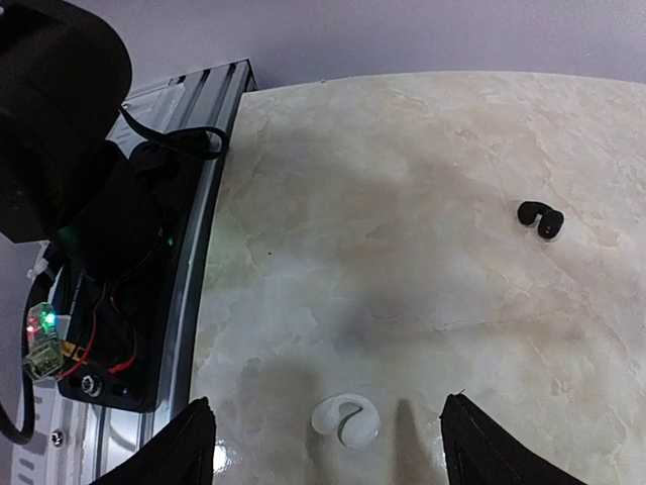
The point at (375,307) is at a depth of 15.9 cm.
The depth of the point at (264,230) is 19.3 cm.
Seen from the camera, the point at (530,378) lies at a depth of 12.8 cm.
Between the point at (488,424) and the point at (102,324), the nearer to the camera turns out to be the point at (488,424).
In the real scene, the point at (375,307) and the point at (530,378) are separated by 8.2 cm, point to point.
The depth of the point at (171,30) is 28.1 cm.
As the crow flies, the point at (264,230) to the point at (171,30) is 25.7 cm.
